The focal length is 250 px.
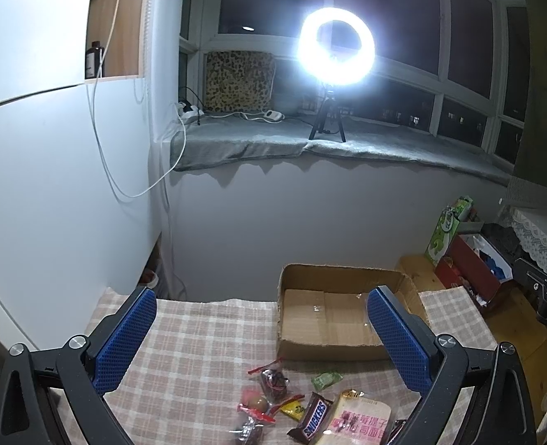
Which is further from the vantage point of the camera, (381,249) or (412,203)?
(381,249)

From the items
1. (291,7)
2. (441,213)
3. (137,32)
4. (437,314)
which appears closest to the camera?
(437,314)

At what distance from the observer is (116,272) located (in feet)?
1.624

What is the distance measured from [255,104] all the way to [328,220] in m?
0.795

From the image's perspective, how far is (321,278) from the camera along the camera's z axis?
0.476m

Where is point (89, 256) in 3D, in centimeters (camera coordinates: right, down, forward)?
(-34.2, 6.7, 37.9)

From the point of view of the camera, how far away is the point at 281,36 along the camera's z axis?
1151mm

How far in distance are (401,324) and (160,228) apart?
86.3cm

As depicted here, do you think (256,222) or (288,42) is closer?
(256,222)

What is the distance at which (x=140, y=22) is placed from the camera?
460mm

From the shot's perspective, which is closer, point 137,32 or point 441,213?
point 137,32

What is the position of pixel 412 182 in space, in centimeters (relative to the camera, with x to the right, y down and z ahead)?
(51.4, -14.2, 82.5)

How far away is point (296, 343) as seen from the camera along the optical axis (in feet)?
1.054

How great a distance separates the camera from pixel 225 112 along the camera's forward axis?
1.163 metres

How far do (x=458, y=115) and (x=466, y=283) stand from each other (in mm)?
1432

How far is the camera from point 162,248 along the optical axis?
875 millimetres

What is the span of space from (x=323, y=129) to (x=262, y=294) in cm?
70.8

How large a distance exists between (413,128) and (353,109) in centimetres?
48.8

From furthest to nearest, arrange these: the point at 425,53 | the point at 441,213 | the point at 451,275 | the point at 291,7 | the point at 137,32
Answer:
the point at 425,53, the point at 291,7, the point at 441,213, the point at 451,275, the point at 137,32

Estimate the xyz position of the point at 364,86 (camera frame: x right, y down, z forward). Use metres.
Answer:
(0.573, -0.831, 1.332)

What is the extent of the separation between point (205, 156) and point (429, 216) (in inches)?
35.21

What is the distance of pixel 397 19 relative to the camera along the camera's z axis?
3.592ft

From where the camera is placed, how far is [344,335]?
399 mm
